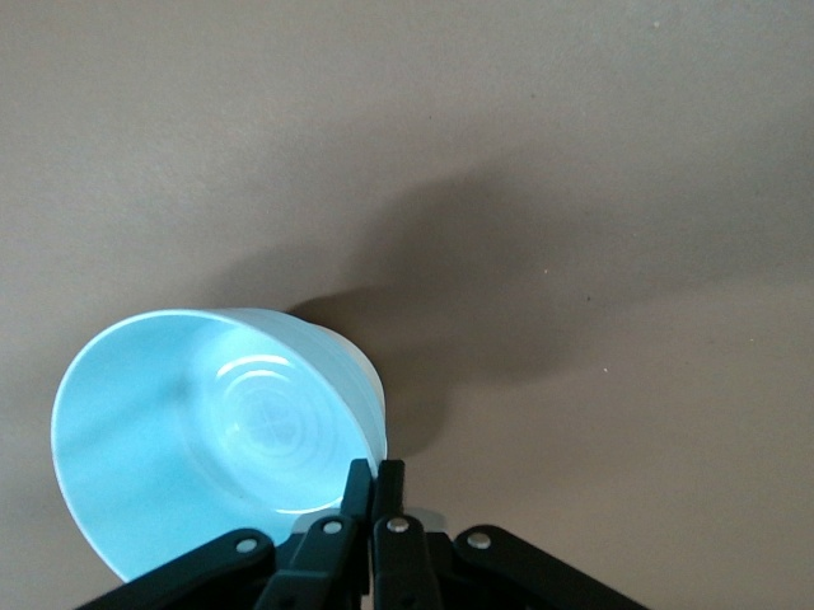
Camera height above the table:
23.6 cm
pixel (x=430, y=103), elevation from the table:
0.0 cm
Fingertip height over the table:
11.8 cm
